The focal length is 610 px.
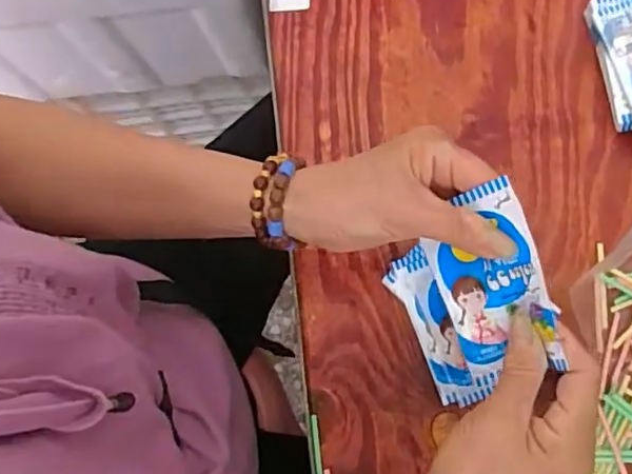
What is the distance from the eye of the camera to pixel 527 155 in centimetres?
44.2

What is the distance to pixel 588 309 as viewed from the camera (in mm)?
402

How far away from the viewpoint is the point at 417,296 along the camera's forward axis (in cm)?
41.4

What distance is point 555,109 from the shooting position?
446 millimetres

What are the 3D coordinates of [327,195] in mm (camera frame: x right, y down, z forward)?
(7, -22, 325)

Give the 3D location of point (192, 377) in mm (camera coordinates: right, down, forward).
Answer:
(-83, 97, 436)

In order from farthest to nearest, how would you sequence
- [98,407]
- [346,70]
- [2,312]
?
1. [346,70]
2. [98,407]
3. [2,312]

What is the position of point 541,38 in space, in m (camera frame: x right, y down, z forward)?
(0.180, -0.158, 0.462)

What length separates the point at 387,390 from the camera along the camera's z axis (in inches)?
16.78

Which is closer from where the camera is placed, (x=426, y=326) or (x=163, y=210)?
(x=163, y=210)

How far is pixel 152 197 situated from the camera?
0.350 m

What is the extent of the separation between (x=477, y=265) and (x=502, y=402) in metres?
0.074

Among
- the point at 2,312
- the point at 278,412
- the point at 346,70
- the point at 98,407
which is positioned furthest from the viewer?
the point at 278,412

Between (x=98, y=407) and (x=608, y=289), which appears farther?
(x=608, y=289)

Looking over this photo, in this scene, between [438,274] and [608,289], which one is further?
[608,289]

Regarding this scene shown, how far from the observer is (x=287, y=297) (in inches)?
42.59

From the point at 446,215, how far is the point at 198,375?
0.223 metres

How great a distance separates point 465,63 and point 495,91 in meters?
0.033

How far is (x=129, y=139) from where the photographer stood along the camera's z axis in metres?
0.362

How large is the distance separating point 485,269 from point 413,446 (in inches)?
6.27

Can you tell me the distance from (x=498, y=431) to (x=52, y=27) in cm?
54.6

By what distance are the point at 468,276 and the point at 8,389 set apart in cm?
21.5

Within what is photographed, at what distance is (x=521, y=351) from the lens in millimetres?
300
